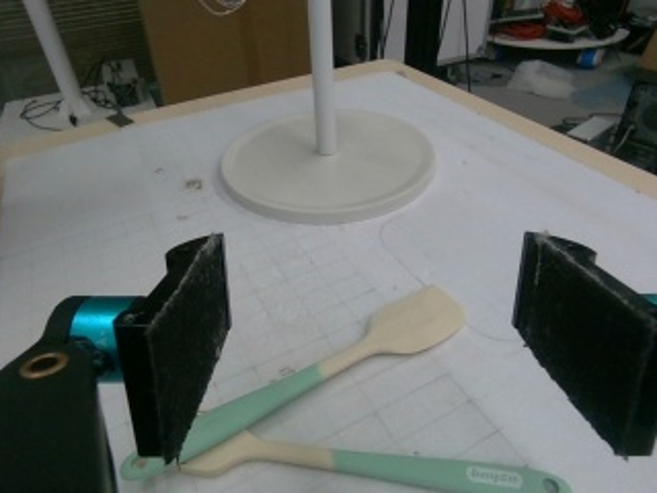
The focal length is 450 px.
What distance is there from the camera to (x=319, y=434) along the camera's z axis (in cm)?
22.7

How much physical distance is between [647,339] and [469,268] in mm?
260

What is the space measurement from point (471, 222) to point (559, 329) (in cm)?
28.4

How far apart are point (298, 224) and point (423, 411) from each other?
0.609 ft

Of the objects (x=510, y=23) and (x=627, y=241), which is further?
(x=510, y=23)

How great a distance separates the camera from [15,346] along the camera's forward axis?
282mm

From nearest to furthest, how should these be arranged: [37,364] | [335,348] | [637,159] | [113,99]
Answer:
[37,364]
[335,348]
[637,159]
[113,99]

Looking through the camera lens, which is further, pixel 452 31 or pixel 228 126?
pixel 452 31

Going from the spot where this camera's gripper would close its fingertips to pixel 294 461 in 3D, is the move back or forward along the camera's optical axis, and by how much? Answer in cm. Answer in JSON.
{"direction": "forward", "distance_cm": 10.0}

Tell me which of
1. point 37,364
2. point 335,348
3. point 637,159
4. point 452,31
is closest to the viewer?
point 37,364

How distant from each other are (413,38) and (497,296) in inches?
50.11

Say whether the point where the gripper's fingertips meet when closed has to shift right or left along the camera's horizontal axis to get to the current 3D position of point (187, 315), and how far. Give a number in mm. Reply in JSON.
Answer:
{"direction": "left", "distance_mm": 34}

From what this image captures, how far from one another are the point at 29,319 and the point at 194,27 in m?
1.797

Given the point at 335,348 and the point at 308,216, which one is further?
the point at 308,216

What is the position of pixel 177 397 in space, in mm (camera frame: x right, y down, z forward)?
(-26, 26, 76)

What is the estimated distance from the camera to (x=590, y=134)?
1.494 metres

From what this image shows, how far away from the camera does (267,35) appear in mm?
1895

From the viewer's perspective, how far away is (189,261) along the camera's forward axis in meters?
0.088

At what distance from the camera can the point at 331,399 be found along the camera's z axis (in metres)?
0.242

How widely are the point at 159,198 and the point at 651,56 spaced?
239.8 centimetres

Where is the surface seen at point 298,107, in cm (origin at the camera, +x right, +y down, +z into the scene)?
(-3.8, -17.5, 56.5)

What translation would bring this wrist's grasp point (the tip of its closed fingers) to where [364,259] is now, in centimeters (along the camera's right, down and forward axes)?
(1.8, 0.3, 21.8)

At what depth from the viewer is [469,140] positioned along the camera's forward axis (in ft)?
1.545

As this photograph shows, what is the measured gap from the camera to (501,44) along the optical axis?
2441mm

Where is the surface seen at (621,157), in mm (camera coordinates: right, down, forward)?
(947, -290, 1440)

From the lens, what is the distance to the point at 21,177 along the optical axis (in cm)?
45.6

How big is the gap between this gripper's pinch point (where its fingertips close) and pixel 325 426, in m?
0.146
